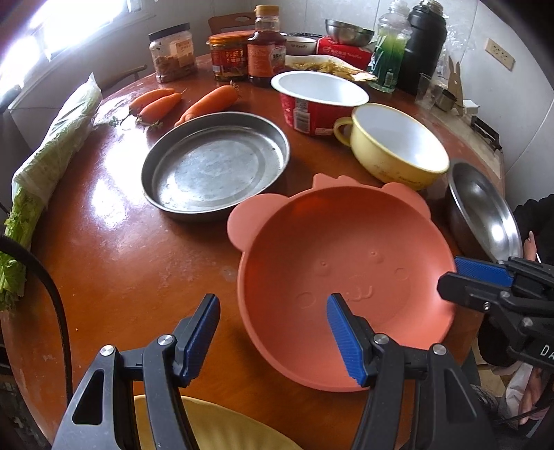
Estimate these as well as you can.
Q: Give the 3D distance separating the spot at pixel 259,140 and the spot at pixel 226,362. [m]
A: 0.200
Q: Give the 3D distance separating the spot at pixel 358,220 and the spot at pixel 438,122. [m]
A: 0.386
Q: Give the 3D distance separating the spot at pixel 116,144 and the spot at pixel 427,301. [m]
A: 0.398
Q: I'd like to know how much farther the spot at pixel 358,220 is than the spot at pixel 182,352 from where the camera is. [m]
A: 0.085
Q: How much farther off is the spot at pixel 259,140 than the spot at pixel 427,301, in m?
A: 0.079
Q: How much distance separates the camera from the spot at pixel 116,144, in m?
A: 0.218
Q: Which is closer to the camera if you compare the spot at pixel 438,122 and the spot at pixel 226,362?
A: spot at pixel 226,362
